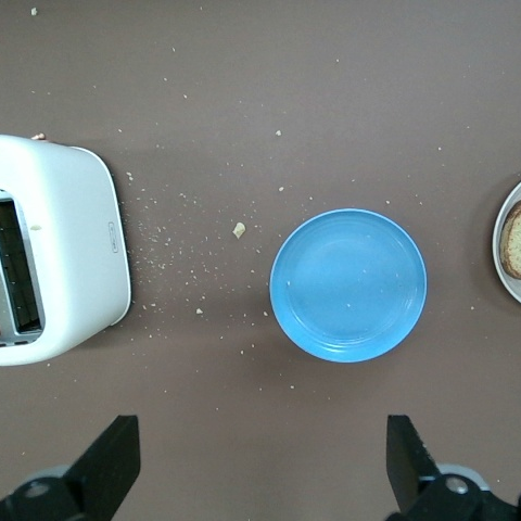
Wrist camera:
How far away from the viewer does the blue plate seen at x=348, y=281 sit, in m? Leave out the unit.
0.546

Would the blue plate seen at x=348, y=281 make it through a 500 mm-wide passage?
Yes.

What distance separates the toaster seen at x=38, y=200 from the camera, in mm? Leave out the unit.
383

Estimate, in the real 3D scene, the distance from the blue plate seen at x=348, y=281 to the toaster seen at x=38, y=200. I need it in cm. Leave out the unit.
35.7

